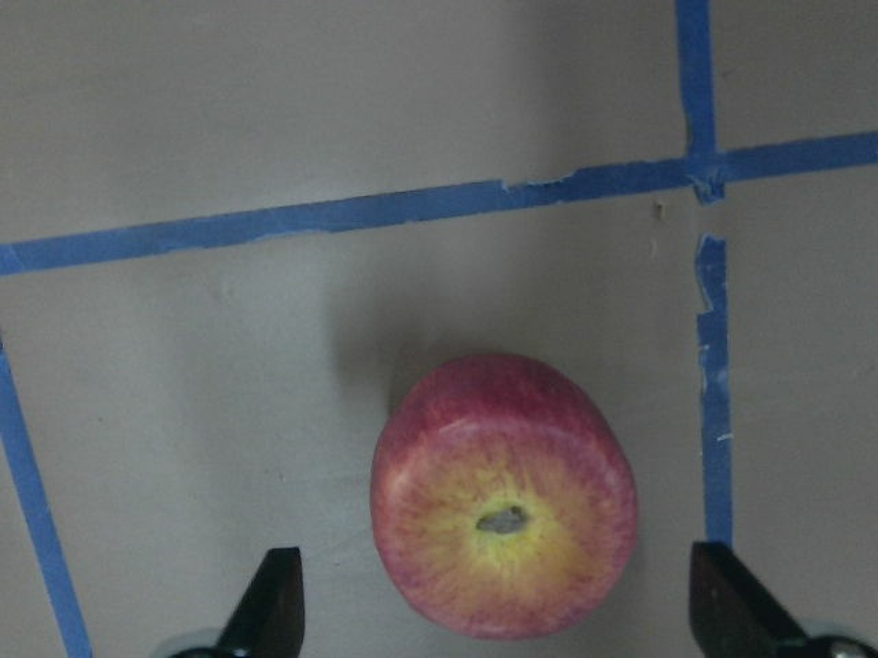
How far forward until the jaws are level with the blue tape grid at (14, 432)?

59 millimetres

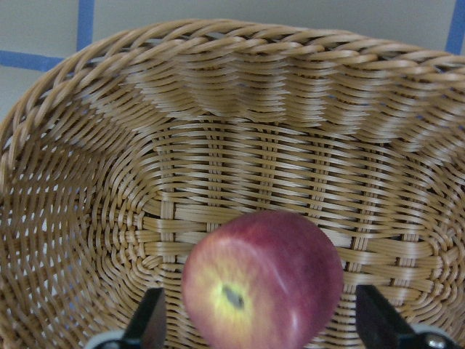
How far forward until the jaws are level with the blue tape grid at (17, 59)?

75 millimetres

